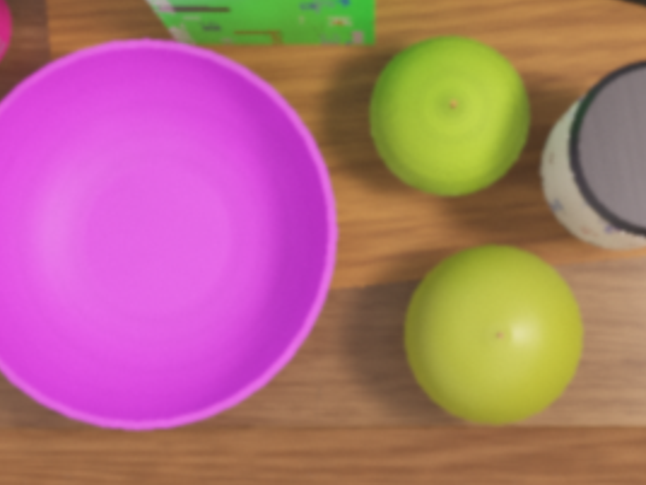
For my depth test, please say which of the can at 644,155 and the spot at pixel 242,51 is the farther object.
the spot at pixel 242,51
The spot at pixel 133,442 vs the spot at pixel 153,237, which is nearer the lens?
the spot at pixel 153,237
What distance separates the can at 644,155 from the spot at pixel 538,380?
about 10.9 cm
Given 30 cm, is the spot at pixel 538,380 nearer the camera than that? True or false?
false
